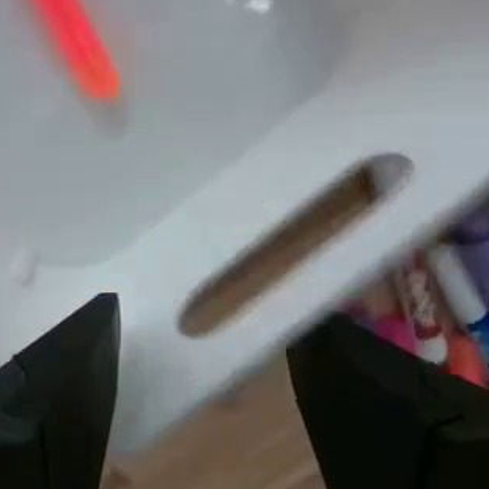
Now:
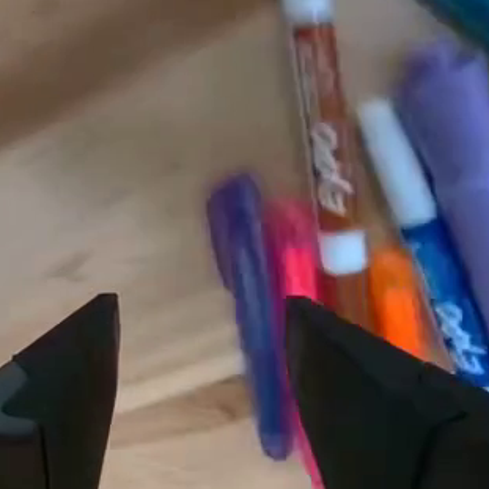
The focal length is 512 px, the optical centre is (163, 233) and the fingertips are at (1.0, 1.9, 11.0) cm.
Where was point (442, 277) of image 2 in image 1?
out of view
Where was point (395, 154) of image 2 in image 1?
[458, 280]
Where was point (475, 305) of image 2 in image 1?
out of view
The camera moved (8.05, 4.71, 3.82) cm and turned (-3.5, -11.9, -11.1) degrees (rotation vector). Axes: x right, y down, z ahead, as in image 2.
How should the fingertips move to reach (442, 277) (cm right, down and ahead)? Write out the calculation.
Same point in image 1: out of view, so can't triangulate
Estimated depth ≈ 11.9 cm
Right of the camera = (x - centre x) · depth / focal length = (442 - 163) · 11.9 / 512 = 6.5 cm
Down from the camera = (y - centre y) · depth / focal length = (277 - 233) · 11.9 / 512 = 1.0 cm
Offset = (right, down, depth) - fingertips = (6.5, 1.0, 11.9) - (1.0, 1.9, 11.0) = (5.5, -0.9, 0.9) cm
Between the fingers? no
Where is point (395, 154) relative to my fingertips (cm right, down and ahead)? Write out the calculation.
Same point in image 1: (458, 280)
Lens distortion: small
Corrected for the turn = (458, 280) rotated by (3.5, 11.9, 11.1) degrees = (603, 329)
Parallax in x = 603 - 395 = 208 px
Pixels from centre = 603 - 163 = 440 px
Depth = (focal length · move right - pixels from centre · move ahead) / parallax = (512 · 8.05 - 440 · 3.82) / 208 = (4121.6 - 1680.8) / 208 = 2440.8 / 208 = 11.7 cm
Right of the camera = (x - centre x) · depth / focal length = (395 - 163) · 11.7 / 512 = 5.3 cm
Down from the camera = (y - centre y) · depth / focal length = (154 - 233) · 11.7 / 512 = -1.8 cm
Offset = (right, down, depth) - fingertips = (5.3, -1.8, 11.7) - (1.0, 1.9, 11.0) = (4.3, -3.7, 0.7) cm
Between the fingers? no
